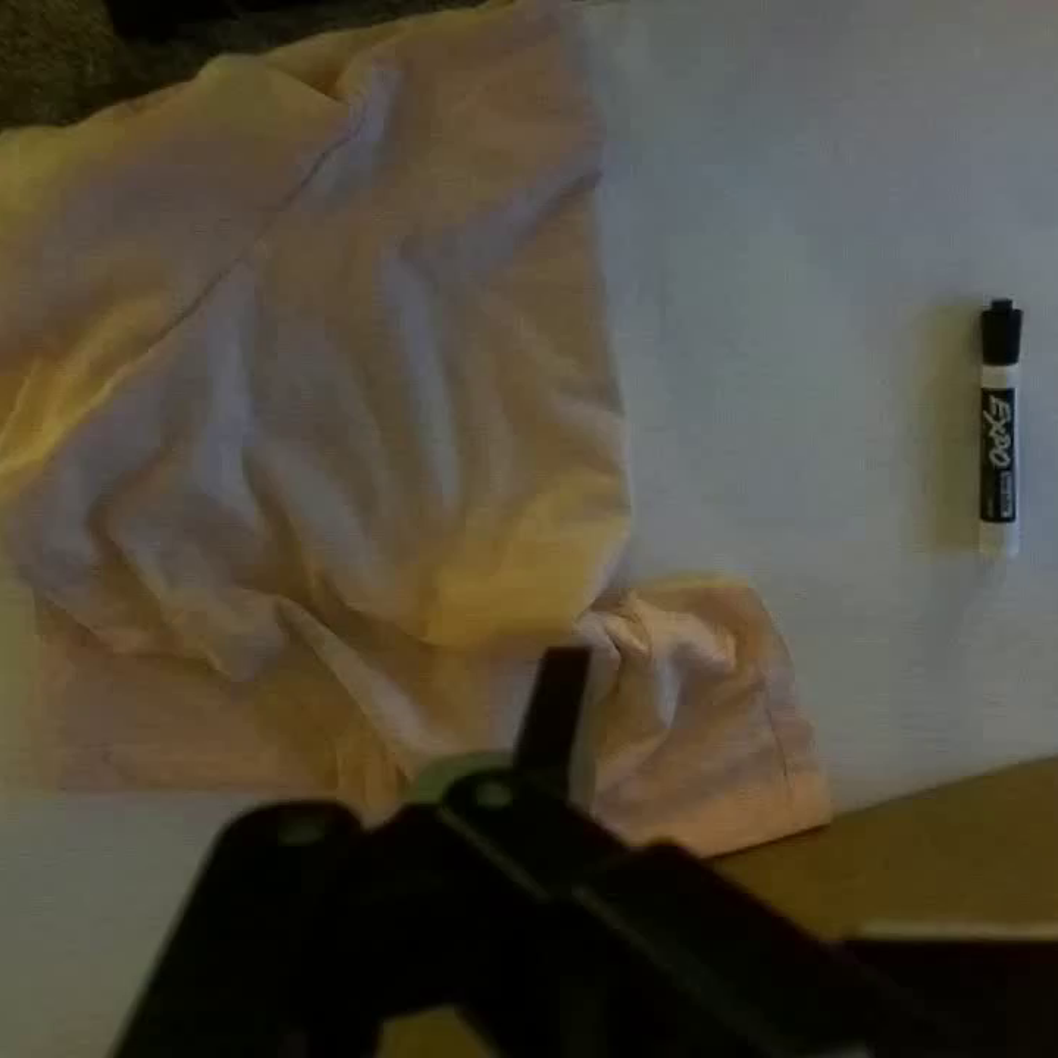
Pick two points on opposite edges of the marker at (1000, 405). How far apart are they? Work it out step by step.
True size ≈ 12.6 cm
Edge pixels: (999, 556), (1001, 300)
Size in pixels = √((1001 - 999)² + (556 - 300)²) = 256 px
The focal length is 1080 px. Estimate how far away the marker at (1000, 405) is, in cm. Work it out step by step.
Distance = focal length · true size / size in pixels = 1080 · 12.6 / 256 = 53.2 cm
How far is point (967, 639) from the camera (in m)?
0.551
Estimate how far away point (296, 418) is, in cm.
46.1
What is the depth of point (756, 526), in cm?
51.2
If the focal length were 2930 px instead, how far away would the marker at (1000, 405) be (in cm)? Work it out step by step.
Distance = focal length · true size / size in pixels = 2930 · 12.6 / 256 = 144.2 cm
